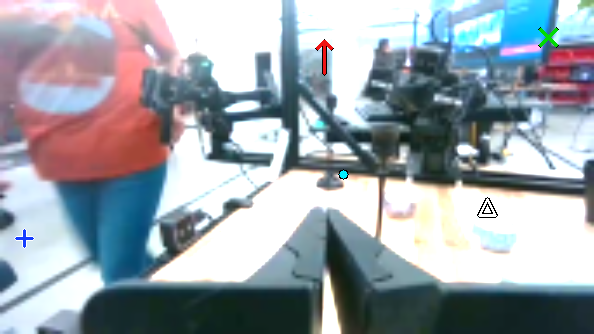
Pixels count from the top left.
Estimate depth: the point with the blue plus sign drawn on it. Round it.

213 cm.

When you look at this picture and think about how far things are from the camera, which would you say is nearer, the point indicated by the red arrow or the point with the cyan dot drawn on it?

The point with the cyan dot drawn on it.

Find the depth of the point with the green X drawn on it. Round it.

77 cm.

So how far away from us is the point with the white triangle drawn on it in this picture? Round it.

58 cm.

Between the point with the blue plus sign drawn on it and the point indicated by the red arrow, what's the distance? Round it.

393 cm.

